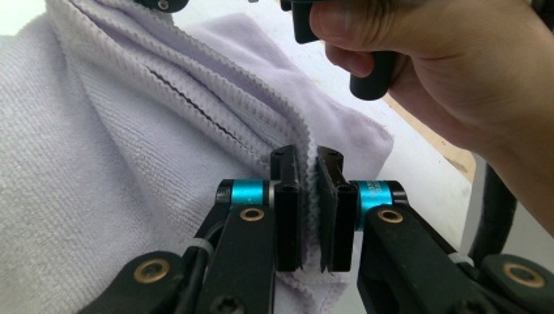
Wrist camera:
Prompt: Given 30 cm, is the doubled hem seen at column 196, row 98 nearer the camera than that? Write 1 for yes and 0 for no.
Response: 1

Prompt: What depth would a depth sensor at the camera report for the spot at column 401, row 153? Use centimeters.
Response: 27.6 cm

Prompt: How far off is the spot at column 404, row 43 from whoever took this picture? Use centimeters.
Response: 11.3 cm

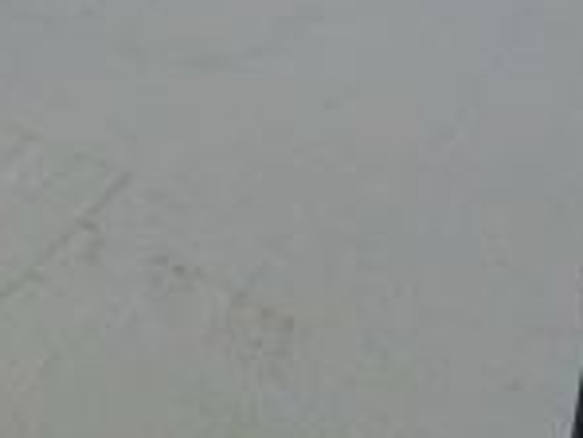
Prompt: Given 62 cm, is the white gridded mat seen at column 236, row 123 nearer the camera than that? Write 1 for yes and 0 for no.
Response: 1

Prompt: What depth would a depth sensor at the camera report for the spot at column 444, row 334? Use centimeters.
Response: 22.1 cm

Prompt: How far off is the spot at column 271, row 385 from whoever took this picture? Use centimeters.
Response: 20.6 cm

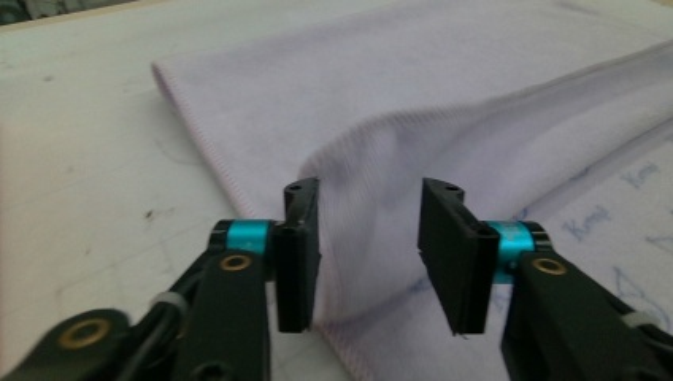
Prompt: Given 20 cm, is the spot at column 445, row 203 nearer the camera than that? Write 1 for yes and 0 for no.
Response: 1

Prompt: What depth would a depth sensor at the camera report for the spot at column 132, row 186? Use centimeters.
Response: 16.8 cm

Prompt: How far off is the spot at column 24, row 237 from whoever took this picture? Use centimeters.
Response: 14.7 cm

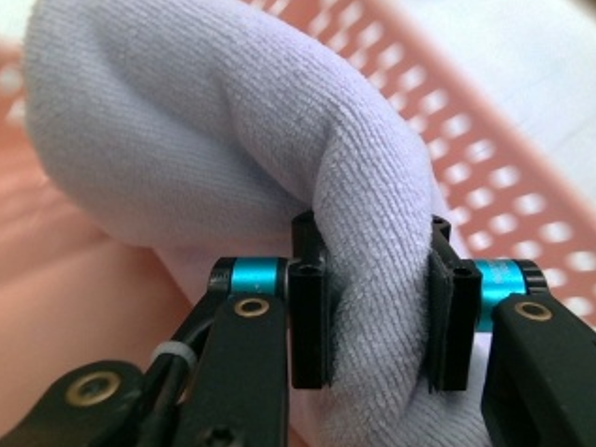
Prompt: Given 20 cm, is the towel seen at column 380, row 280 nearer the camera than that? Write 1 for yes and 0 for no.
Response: 1

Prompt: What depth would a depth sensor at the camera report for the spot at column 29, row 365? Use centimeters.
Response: 14.4 cm

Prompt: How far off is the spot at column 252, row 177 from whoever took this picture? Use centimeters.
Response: 10.2 cm

